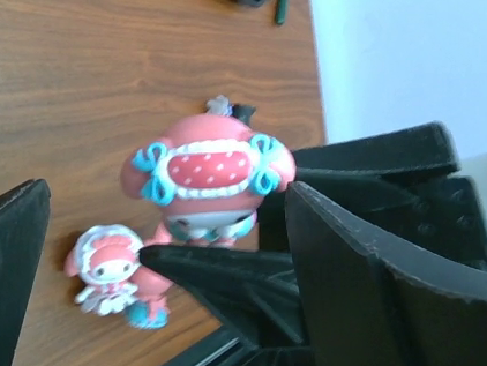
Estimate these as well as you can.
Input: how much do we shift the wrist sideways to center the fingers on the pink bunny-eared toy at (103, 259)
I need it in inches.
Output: I'd say 2.1 inches left.
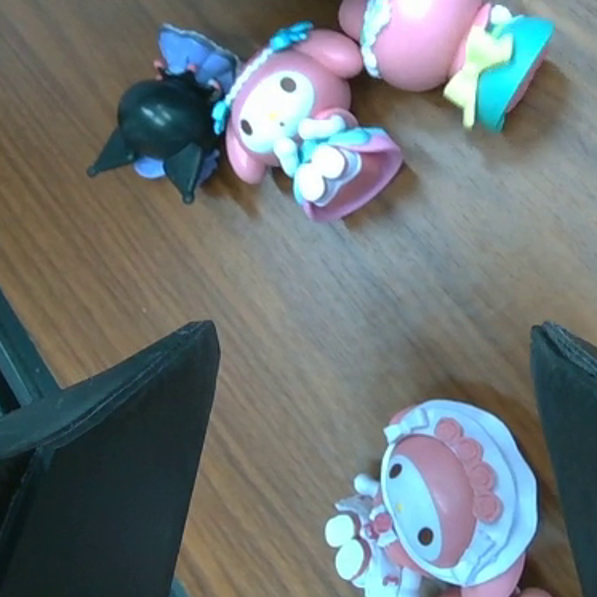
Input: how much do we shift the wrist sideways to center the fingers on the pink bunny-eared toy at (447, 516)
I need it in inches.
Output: I'd say 0.8 inches right.
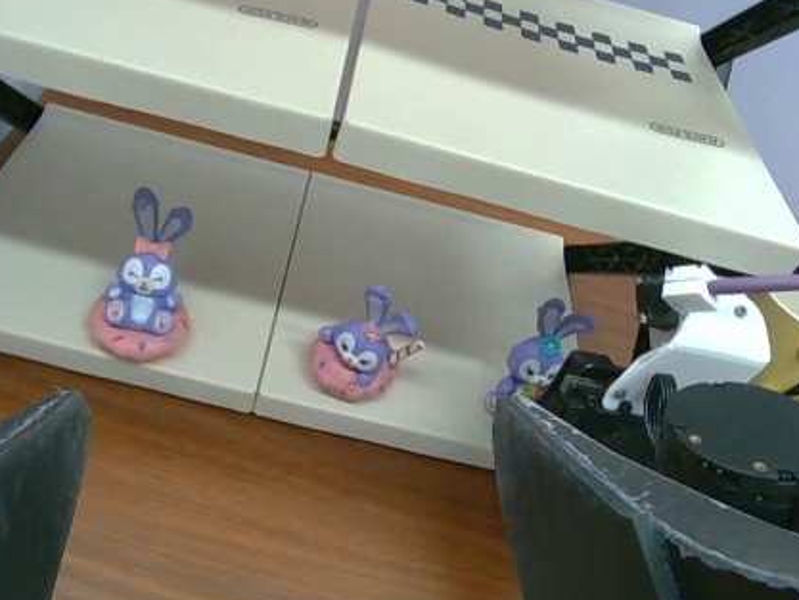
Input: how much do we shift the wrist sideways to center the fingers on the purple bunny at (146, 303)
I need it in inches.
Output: I'd say 4.1 inches left.
